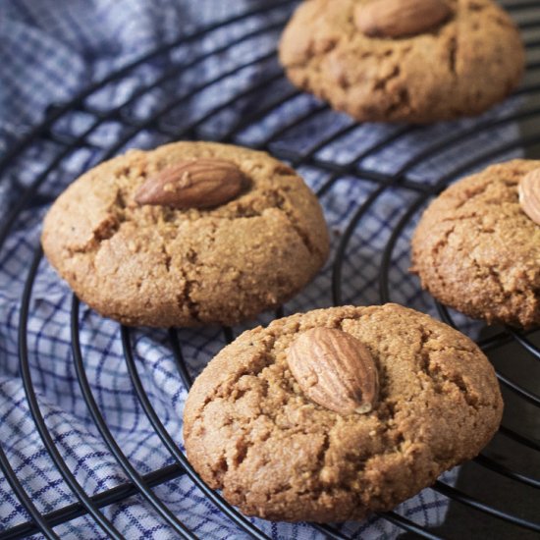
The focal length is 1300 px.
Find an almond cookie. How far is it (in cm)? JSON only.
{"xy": [340, 413], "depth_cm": 23.6}
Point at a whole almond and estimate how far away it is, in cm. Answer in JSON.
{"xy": [192, 185], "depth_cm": 28.4}
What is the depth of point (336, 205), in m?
0.329
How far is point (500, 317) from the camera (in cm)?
27.1
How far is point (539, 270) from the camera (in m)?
0.265
